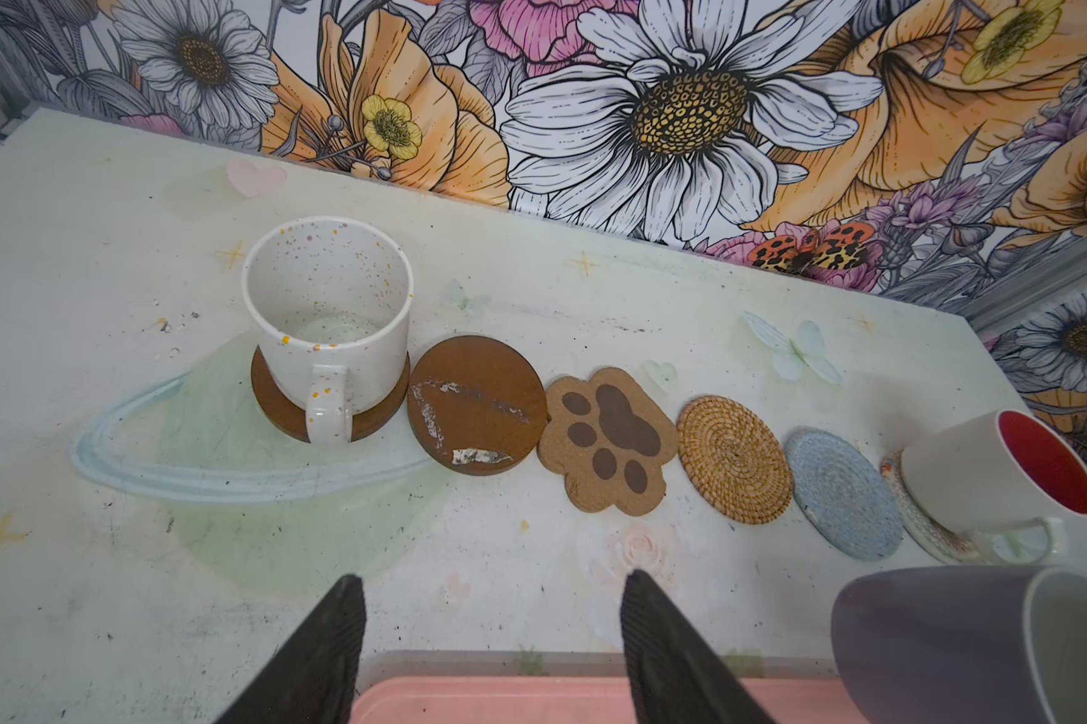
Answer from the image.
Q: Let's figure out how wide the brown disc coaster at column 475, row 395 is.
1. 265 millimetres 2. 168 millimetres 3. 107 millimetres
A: 3
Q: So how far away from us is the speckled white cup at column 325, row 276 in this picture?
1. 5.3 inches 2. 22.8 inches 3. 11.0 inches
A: 3
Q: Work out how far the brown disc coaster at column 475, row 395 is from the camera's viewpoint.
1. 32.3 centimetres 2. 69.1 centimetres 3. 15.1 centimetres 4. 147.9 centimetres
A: 1
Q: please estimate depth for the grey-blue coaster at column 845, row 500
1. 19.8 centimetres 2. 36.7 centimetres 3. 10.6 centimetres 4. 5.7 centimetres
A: 2
